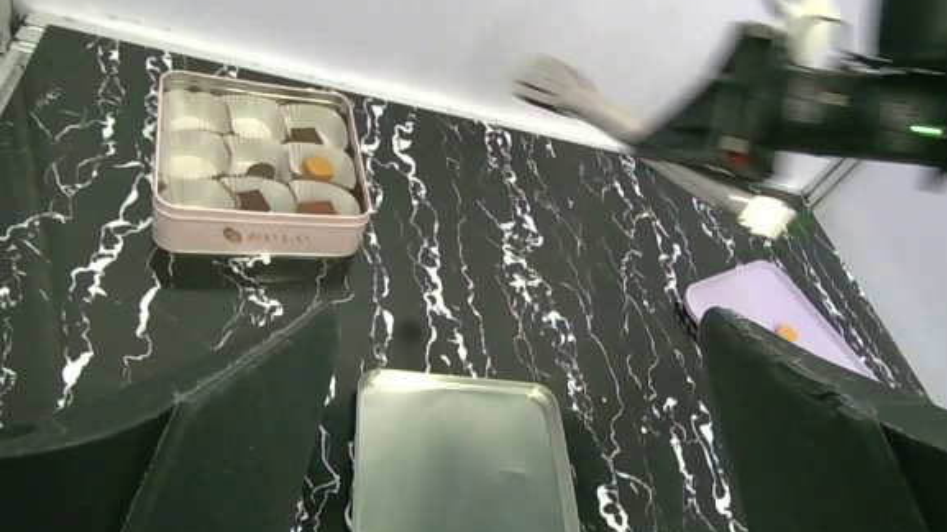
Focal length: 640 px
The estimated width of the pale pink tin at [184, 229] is 0.19 m.
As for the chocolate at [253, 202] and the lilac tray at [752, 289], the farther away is the lilac tray.
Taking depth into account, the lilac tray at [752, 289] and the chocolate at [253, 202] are 0.63 m apart.
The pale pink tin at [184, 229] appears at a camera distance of 0.53 m.
